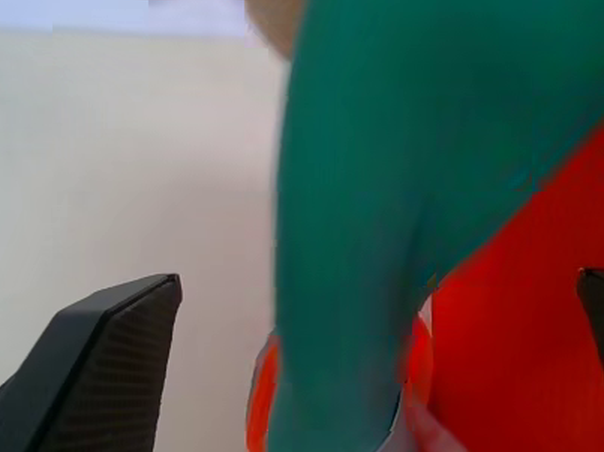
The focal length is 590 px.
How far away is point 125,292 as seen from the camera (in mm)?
87

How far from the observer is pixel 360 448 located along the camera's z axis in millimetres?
94

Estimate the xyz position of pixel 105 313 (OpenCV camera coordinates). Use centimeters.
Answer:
(-2.5, 1.1, 7.4)

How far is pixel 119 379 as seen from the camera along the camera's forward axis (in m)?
0.07

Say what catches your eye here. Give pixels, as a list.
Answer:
- teal strap [369, 204]

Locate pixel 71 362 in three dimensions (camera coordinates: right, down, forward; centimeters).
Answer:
(-2.6, 1.6, 6.7)

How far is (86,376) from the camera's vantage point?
0.07 m

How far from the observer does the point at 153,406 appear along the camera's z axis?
3.58 inches

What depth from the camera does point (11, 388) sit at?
0.07m

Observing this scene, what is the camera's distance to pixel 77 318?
0.247 feet

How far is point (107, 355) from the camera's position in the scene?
0.232 ft
